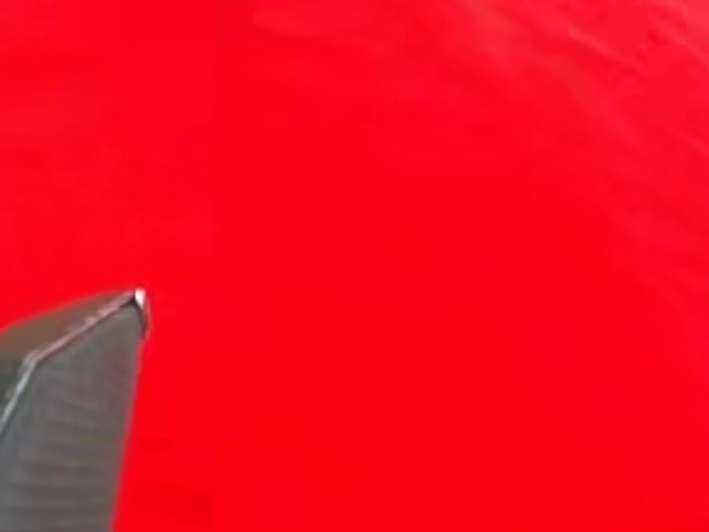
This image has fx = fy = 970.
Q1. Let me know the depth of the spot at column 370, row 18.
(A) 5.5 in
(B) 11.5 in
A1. B

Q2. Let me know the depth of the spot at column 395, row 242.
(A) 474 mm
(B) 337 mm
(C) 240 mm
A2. C

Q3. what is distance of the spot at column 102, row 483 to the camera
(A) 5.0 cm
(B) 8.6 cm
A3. B

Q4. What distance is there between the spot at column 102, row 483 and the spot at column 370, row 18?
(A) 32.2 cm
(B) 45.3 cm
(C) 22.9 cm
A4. C

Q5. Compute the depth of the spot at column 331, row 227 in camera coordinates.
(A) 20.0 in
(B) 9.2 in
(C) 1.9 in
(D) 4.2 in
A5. B

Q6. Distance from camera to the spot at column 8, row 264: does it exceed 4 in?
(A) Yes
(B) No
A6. A

